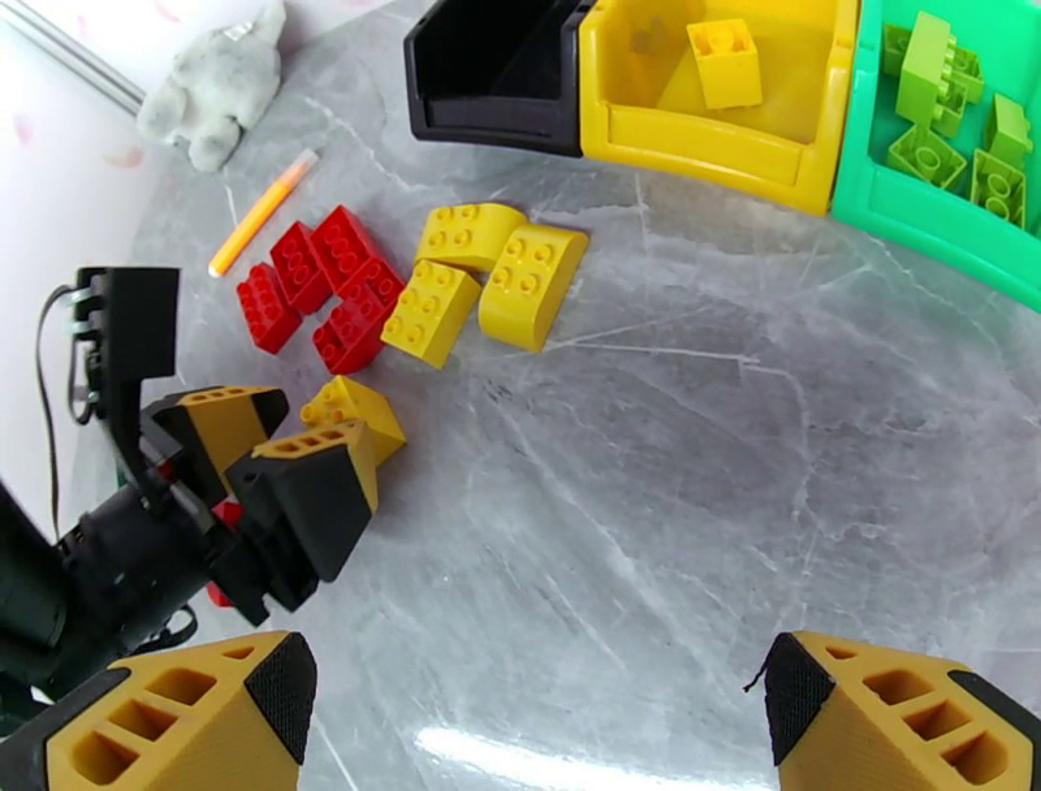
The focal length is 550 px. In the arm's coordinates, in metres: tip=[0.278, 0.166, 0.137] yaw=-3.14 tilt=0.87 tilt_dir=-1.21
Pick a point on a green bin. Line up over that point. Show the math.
Green bin: pixel (911, 224)
Going straight down, the gripper lands at: (665, 616)
Error right in the image ≈ 0.121 m
Error up in the image ≈ 0.135 m
Image right, in the arm's axes = (cos(yaw), sin(yaw)) = (cos(-3.14), sin(-3.14)) = (-1.000, -0.002)
Image up, in the arm's axes = (-sin(yaw), cos(yaw)) = (0.002, -1.000)
Move = error right * image right + error up * image up = 0.121 * (-1.000, -0.002) + 0.135 * (0.002, -1.000) = (-0.121, -0.135) m
Goal = tip + move = (0.278, 0.166) + (-0.121, -0.135) = (0.157, 0.031) m
Length of the move = sqrt((-0.121)^2 + (-0.135)^2) = 0.181 m
Lined up before moving (within 0.02 m)? 0.181 >= 0.02, so no
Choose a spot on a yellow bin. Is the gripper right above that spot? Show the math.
Yellow bin: pixel (702, 146)
Going straight down, the gripper lands at: (665, 616)
Error right in the image ≈ 0.040 m
Error up in the image ≈ 0.186 m
Image right, in the arm's axes = (cos(yaw), sin(yaw)) = (cos(-3.14), sin(-3.14)) = (-1.000, -0.002)
Image up, in the arm's axes = (-sin(yaw), cos(yaw)) = (0.002, -1.000)
Move = error right * image right + error up * image up = 0.040 * (-1.000, -0.002) + 0.186 * (0.002, -1.000) = (-0.040, -0.186) m
Goal = tip + move = (0.278, 0.166) + (-0.040, -0.186) = (0.238, -0.020) m
Length of the move = sqrt((-0.040)^2 + (-0.186)^2) = 0.190 m
Lined up (within 0.02 m)? 0.190 >= 0.02, so no
